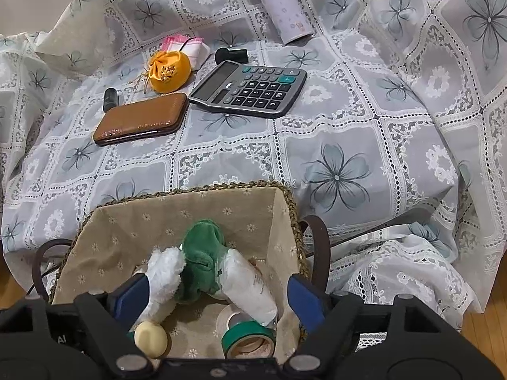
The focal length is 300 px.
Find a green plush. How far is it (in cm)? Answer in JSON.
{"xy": [205, 254], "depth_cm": 28.0}
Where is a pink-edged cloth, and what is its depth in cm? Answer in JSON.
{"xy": [191, 47], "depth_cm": 48.2}
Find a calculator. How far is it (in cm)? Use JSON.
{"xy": [250, 87], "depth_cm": 39.1}
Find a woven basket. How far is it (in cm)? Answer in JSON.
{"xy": [173, 215], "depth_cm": 32.8}
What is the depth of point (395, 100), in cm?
29.7
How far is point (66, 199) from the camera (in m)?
0.383
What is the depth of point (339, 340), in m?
0.064
